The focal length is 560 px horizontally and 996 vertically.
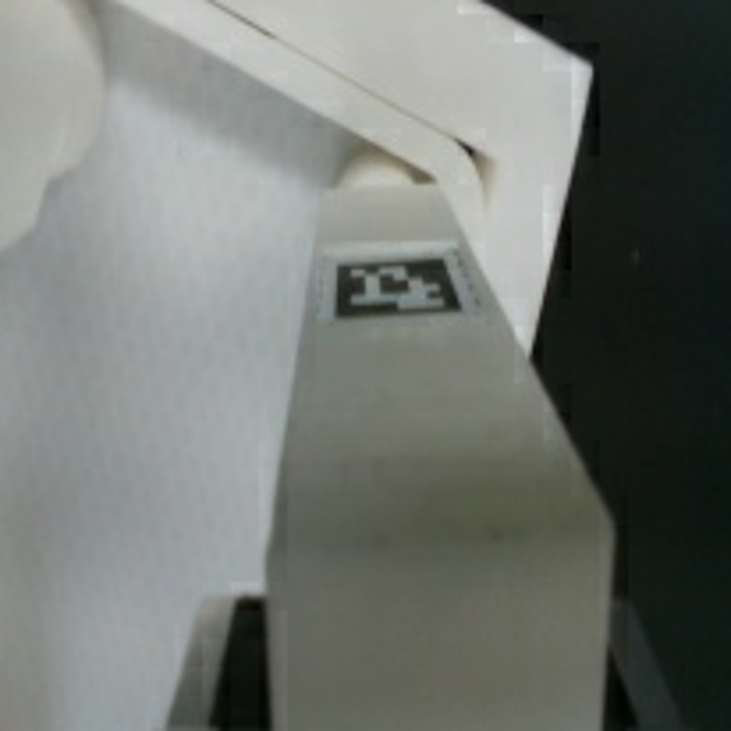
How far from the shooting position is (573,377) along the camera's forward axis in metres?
0.195

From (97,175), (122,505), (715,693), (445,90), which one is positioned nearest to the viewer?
(445,90)

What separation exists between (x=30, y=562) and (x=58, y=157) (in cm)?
9.1

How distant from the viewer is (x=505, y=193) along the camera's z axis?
0.512ft

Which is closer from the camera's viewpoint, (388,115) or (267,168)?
(388,115)

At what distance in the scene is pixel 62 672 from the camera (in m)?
0.207

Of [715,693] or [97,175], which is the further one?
[715,693]

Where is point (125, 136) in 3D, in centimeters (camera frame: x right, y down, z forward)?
(-7.3, -4.0, 17.4)

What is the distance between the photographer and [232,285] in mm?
184

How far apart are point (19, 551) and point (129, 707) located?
4.9 cm

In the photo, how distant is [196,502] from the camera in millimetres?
197

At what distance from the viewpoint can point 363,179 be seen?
16.5 cm

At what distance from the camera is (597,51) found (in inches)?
6.94

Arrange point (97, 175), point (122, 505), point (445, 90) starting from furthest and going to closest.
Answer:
point (122, 505) → point (97, 175) → point (445, 90)

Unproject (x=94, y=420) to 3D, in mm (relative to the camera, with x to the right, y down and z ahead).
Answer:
(-91, 10, 191)

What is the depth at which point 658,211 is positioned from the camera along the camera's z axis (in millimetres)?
186

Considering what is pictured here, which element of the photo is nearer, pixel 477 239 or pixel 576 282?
pixel 477 239

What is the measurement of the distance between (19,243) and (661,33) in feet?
0.678

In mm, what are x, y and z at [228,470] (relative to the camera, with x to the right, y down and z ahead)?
(-47, 20, 195)

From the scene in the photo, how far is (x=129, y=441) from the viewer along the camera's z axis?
192 millimetres

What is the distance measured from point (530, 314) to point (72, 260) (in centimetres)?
14.3

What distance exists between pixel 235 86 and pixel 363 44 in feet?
0.151
